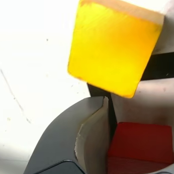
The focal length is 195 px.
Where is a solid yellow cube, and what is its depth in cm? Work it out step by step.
Location: (112, 46)
Opposite edges: (73, 32), (150, 57)
Apparent size = sqrt((150 - 73)**2 + (57 - 32)**2) = 81 px
Real size ~ 4.0 cm
Depth = focal length * real size / apparent size = 195 * 4.0 / 81 = 9.6 cm
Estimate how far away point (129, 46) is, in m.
0.092
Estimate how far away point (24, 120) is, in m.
0.202
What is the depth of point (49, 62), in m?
0.155
